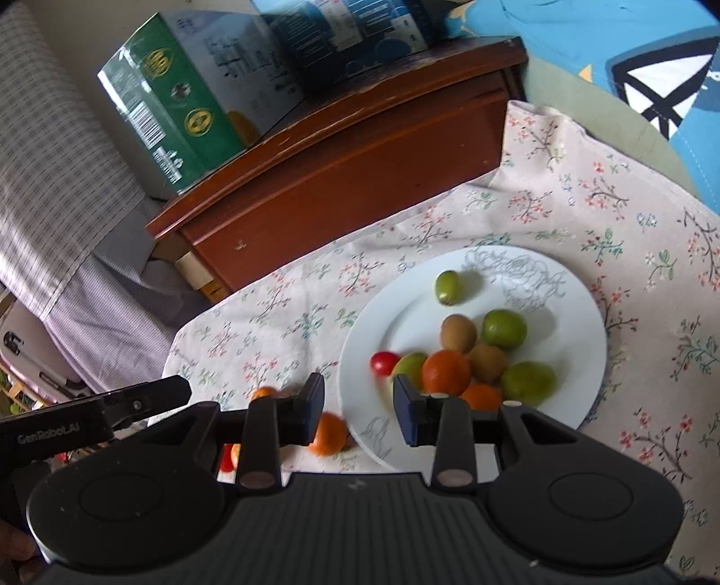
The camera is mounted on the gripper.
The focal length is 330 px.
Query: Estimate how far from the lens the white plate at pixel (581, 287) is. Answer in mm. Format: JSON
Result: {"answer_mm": 208}
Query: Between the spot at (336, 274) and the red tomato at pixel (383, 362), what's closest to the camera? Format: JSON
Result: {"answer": "red tomato at pixel (383, 362)"}
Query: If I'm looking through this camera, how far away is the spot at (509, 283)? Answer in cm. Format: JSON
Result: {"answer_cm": 25.7}
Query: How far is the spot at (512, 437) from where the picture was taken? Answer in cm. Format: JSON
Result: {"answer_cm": 6.8}
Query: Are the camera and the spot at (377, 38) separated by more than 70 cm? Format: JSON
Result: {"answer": false}
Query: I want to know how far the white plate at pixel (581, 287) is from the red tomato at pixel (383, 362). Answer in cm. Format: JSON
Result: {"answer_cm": 16.3}
